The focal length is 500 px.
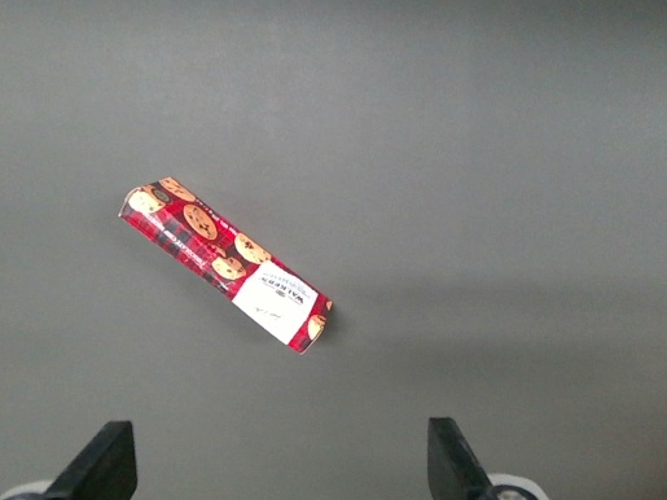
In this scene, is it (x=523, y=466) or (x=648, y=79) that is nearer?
(x=648, y=79)

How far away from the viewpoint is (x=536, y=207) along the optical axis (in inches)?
22.24

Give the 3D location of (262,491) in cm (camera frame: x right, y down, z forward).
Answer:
(-9.1, 30.9, 63.0)

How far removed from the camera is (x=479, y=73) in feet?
1.752

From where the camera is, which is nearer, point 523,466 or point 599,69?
point 599,69

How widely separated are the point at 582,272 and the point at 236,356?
1.350ft

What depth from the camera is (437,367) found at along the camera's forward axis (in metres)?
0.601

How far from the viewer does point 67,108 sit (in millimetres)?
525

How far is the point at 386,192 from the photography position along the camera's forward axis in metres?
0.556

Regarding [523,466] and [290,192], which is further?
[523,466]

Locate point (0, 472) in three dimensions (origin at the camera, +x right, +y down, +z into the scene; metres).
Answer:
(-0.428, 0.285, 0.619)

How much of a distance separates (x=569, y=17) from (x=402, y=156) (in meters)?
0.217

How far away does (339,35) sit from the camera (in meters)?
0.522

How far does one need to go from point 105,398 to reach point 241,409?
0.166 metres

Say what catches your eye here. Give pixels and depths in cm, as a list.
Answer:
- red cookie pack (227,264): 51.3 cm

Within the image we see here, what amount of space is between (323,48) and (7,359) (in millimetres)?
509

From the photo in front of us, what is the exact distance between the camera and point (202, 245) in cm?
50.8

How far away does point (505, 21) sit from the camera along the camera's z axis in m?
0.524
